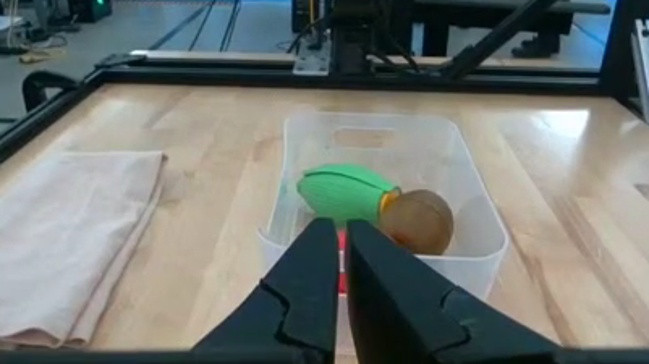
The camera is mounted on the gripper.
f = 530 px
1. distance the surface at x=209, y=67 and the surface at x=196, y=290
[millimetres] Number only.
498
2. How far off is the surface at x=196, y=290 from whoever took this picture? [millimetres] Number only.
369
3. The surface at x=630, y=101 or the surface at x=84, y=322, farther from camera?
surface at x=630, y=101
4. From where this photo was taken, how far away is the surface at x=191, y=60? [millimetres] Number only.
806
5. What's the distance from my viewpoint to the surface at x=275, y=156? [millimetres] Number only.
554
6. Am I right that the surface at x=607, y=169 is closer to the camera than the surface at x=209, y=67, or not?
yes
